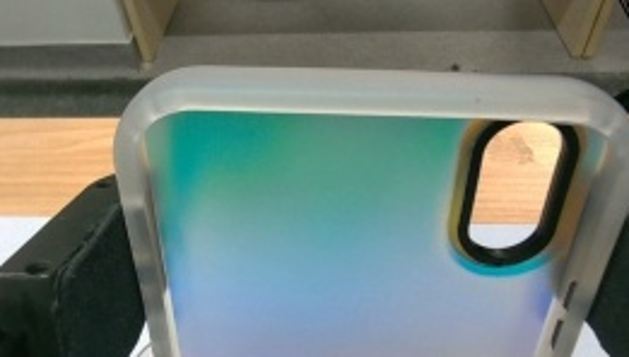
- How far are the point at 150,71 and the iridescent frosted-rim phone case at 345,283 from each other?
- 56.5 inches.
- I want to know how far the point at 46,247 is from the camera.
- 2.8 inches.
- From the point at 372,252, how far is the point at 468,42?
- 57.9 inches.
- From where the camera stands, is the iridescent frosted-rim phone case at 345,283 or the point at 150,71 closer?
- The iridescent frosted-rim phone case at 345,283.
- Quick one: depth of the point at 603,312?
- 3.4 inches.
